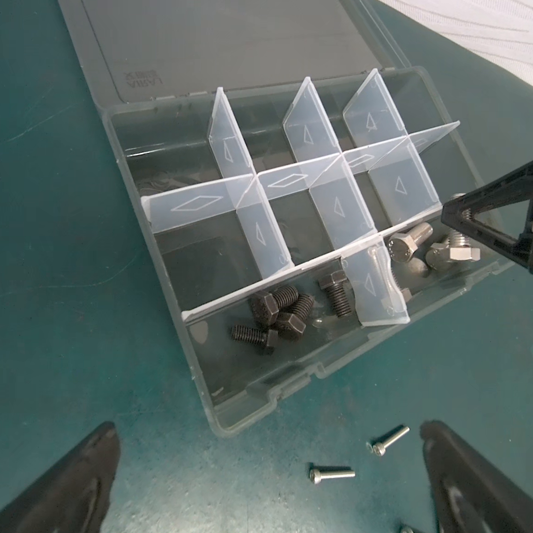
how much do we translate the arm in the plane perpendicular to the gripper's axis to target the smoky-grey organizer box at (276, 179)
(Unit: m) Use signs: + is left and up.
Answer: (-0.007, 0.041)
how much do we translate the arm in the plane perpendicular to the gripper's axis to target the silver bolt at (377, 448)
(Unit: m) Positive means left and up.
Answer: (-0.083, -0.132)
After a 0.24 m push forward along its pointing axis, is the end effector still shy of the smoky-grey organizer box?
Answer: no
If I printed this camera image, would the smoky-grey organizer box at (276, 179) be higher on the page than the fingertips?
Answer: yes
